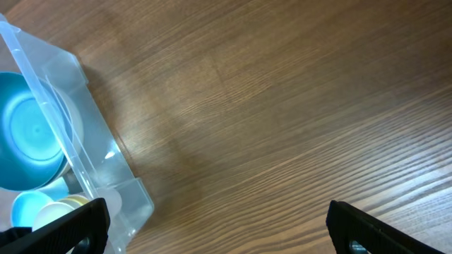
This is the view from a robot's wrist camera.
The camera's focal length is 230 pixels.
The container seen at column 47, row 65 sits 389 mm from the gripper's fingertips.
